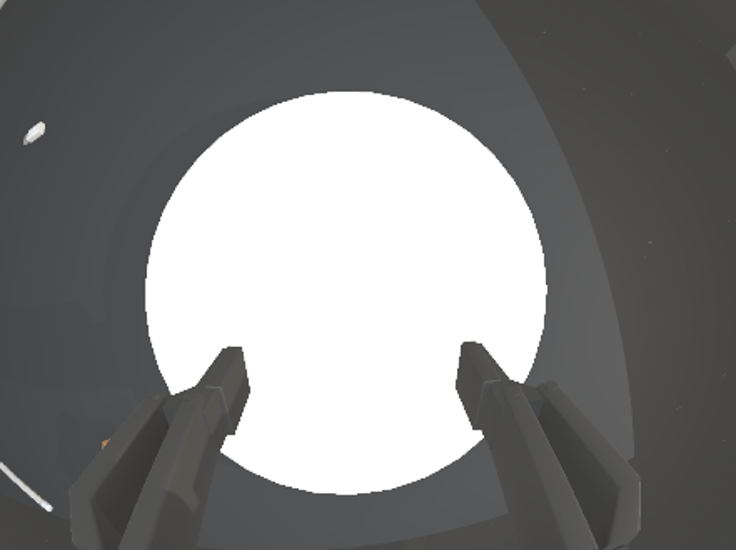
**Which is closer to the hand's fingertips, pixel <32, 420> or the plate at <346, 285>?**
plate

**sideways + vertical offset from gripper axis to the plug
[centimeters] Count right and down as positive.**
-36, -15

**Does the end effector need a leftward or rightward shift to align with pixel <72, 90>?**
left

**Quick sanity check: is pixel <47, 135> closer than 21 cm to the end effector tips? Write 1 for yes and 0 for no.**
0

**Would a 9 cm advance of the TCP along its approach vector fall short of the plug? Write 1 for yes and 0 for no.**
1

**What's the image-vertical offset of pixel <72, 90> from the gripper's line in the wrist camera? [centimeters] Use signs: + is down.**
-19

